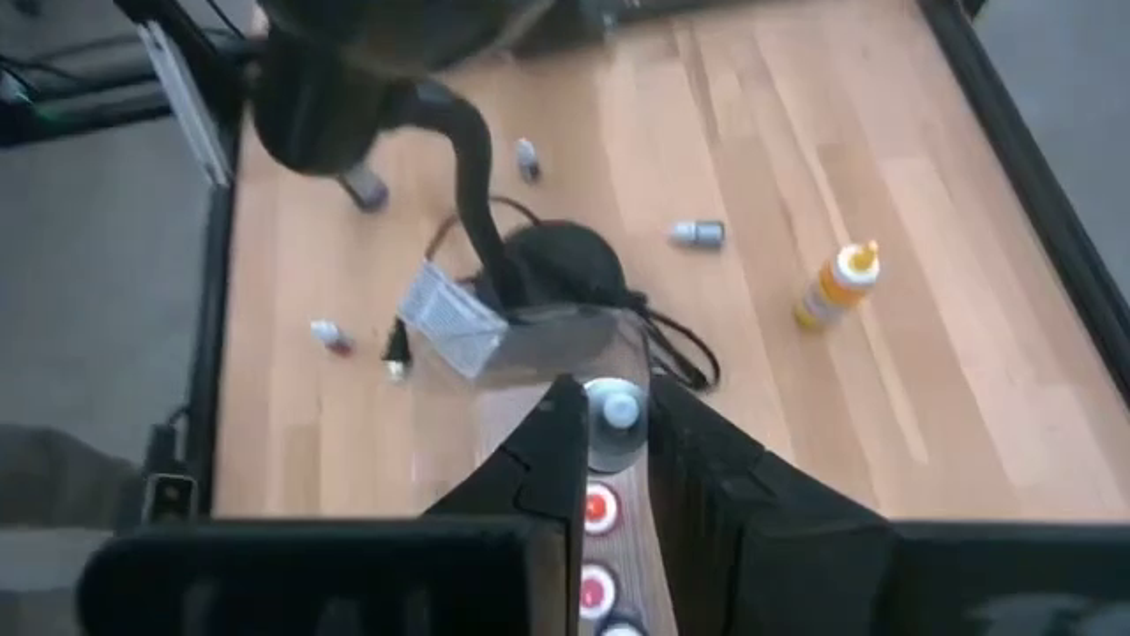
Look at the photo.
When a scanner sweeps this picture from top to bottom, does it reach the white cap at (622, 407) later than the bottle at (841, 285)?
Yes.
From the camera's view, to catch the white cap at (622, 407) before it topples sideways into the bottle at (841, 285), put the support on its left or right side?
Right.
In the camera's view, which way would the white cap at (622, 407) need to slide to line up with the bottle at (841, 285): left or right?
Right.
